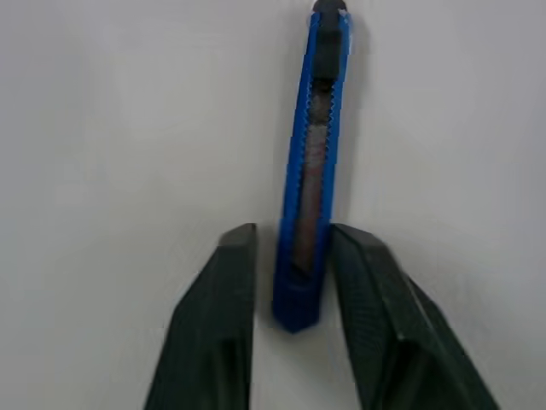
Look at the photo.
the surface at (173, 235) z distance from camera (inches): 4.3
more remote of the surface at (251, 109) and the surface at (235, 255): surface at (251, 109)
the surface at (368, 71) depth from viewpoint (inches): 4.4
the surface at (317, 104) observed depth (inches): 3.8
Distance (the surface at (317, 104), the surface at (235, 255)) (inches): 2.0
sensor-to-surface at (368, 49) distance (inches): 4.4
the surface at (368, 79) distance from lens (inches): 4.4
